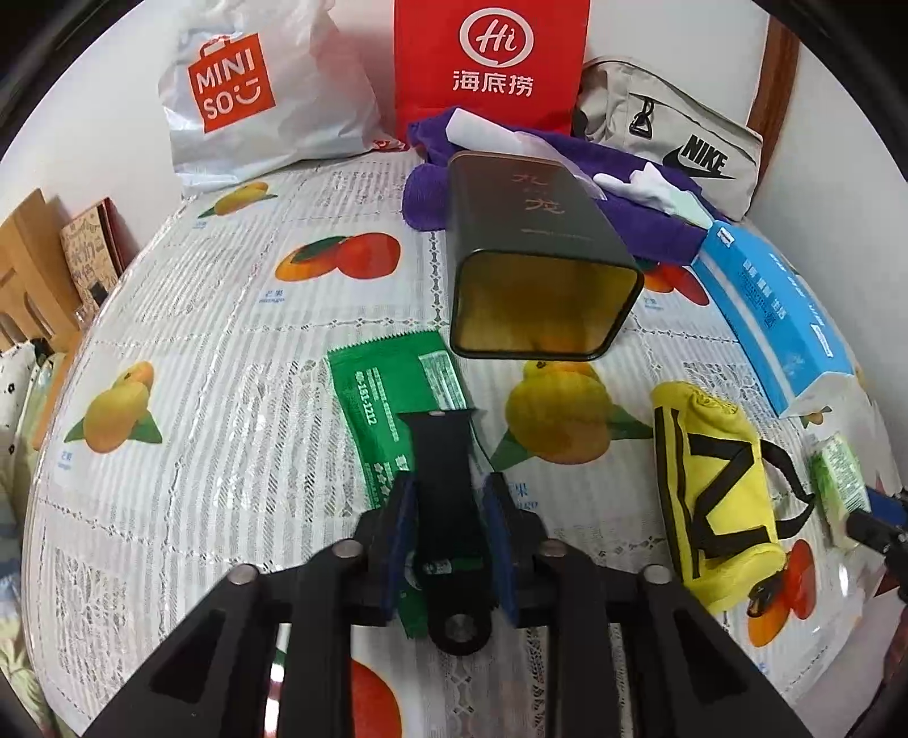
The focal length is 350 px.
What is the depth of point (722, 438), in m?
0.13
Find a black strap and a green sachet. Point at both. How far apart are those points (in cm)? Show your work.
Black strap: pixel (443, 455), depth ≈ 13.1 cm
Green sachet: pixel (392, 386), depth ≈ 14.9 cm
Gap across the image ≈ 3.4 cm
Depth gap = 14.9 − 13.1 = 1.8 cm
Straight-line distance = √(gap across the image² + depth gap²) = √(3.4² + 1.8²) = 3.8 cm
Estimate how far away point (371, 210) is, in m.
0.24
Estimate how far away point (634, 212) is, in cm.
21.1
